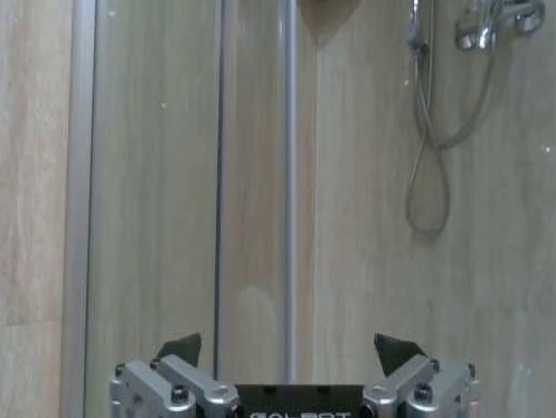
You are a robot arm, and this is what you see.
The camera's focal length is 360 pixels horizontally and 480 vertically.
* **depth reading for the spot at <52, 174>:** 66.4 cm.
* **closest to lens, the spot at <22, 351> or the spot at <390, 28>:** The spot at <22, 351>.
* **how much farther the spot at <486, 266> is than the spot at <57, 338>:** 34.6 cm.
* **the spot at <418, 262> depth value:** 111.7 cm.
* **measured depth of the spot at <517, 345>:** 94.9 cm.
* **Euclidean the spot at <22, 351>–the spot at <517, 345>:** 112.3 cm.
